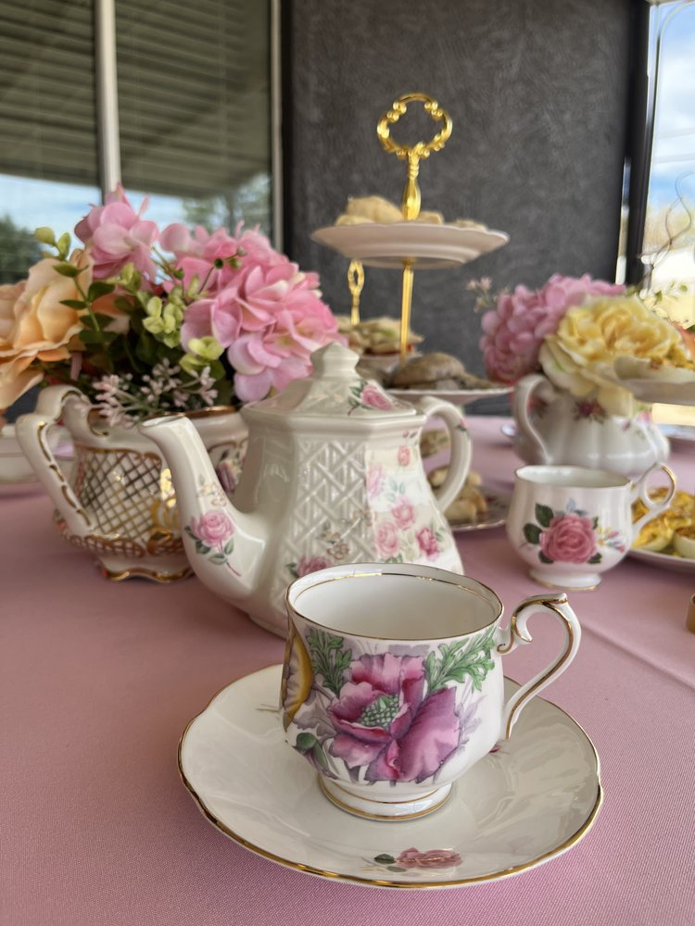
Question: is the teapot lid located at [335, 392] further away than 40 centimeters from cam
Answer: Yep.

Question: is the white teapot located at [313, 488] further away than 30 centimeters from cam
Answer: Yep.

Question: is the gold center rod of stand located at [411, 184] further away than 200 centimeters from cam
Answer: Nope.

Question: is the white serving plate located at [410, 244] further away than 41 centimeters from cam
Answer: Yep.

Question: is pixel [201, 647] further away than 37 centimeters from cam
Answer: Yep.

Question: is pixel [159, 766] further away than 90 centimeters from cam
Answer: Nope.

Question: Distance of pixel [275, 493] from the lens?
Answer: 56.4 centimeters.

